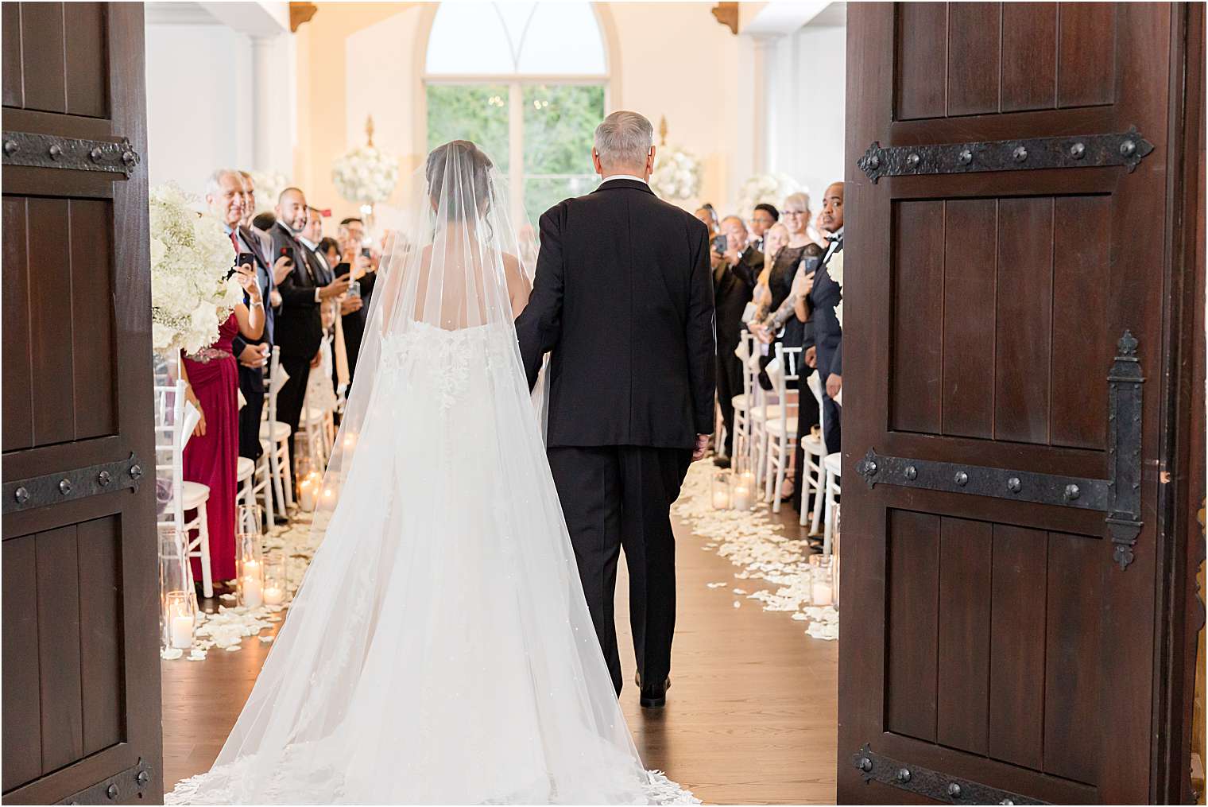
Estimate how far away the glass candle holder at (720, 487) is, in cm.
767.2
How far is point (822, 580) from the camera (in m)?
5.38
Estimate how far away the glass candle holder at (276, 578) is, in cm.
546.1
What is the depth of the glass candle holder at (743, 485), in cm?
766.4
